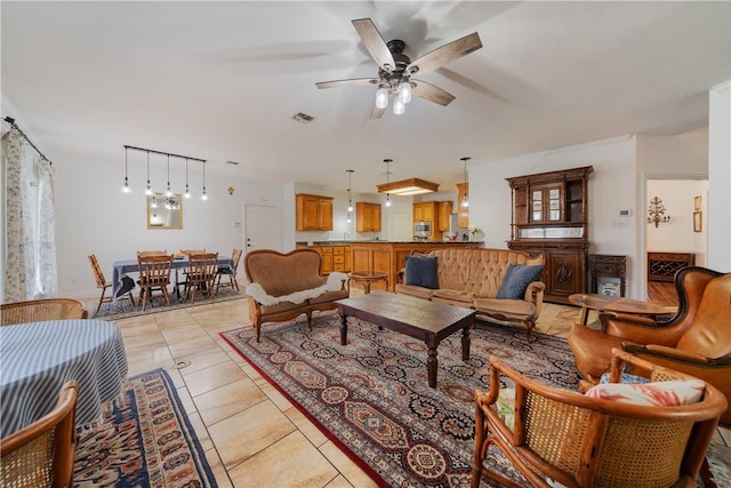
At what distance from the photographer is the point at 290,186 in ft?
25.5

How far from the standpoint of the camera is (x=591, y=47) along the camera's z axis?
217 cm

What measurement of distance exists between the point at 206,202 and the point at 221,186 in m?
0.55

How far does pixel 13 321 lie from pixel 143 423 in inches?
40.6

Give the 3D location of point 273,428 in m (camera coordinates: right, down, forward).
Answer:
(-0.59, 1.17, 1.72)

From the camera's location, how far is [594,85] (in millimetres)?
2734

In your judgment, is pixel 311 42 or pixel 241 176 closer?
pixel 311 42

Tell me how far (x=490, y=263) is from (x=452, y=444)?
272cm

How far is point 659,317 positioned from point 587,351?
1527 millimetres

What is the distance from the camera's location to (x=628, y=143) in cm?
423

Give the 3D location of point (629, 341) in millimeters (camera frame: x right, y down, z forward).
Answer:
(1983, 728, 2029)

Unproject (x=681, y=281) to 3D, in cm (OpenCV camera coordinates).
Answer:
(225, 27, 193)

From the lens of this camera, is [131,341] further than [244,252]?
No

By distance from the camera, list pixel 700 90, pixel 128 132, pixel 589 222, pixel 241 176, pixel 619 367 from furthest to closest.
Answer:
pixel 241 176 → pixel 589 222 → pixel 128 132 → pixel 700 90 → pixel 619 367

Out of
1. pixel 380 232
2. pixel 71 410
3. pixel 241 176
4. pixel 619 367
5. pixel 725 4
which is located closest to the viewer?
pixel 71 410

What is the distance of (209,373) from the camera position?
2373 millimetres

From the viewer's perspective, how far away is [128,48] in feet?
7.01

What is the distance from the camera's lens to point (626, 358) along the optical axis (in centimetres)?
133

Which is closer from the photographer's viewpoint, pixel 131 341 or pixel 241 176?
pixel 131 341

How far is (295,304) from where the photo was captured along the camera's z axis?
3.23m

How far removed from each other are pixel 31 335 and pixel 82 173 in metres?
5.67

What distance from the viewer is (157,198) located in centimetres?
591

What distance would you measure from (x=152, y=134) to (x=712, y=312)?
6.11 m
